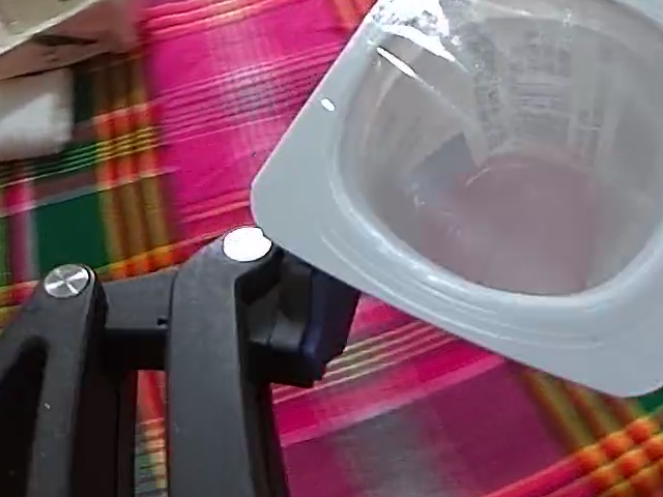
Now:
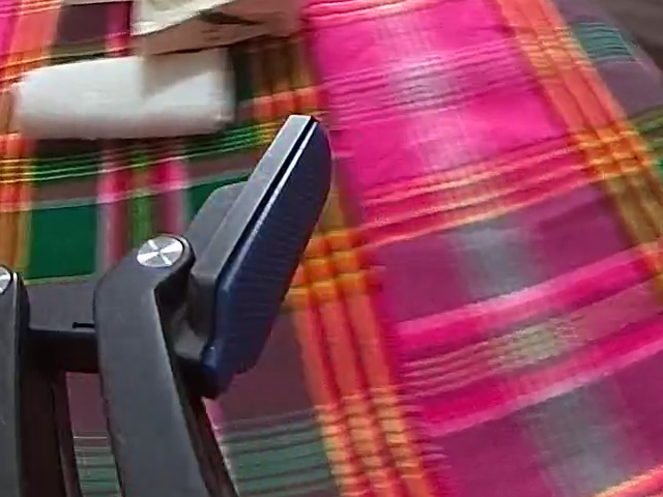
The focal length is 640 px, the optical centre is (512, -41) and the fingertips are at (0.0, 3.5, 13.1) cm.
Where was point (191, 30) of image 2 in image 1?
[28, 54]
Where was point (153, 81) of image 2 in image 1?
[0, 106]
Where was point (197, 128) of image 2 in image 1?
[41, 150]
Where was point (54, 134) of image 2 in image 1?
out of view
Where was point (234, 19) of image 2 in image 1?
[68, 39]
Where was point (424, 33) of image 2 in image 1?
[258, 40]
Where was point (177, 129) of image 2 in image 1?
[24, 152]
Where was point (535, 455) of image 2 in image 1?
[348, 477]
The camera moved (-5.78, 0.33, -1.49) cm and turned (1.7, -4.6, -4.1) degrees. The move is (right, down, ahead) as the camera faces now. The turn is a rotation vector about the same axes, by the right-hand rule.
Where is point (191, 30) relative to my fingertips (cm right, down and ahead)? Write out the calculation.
Match in image 1: (28, 54)
Lens distortion: too large to triangulate
Estimated depth ≈ 25.0 cm
Right of the camera ≈ -13.9 cm
Down from the camera ≈ 3.1 cm
Offset = (right, down, depth) - fingertips = (-13.9, 3.1, 25.0) - (0.0, 3.5, 13.1) = (-13.9, -0.4, 11.9) cm
Would the fingertips close on that exact spot? no
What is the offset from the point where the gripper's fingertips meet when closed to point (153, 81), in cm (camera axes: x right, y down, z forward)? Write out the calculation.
Match in image 1: (0, 106)
Lens distortion: too large to triangulate
Estimated depth ≈ 23.8 cm
Right of the camera ≈ -15.3 cm
Down from the camera ≈ 5.2 cm
Offset = (right, down, depth) - fingertips = (-15.3, 5.2, 23.8) - (0.0, 3.5, 13.1) = (-15.3, 1.7, 10.7) cm
Would the fingertips close on that exact spot? no
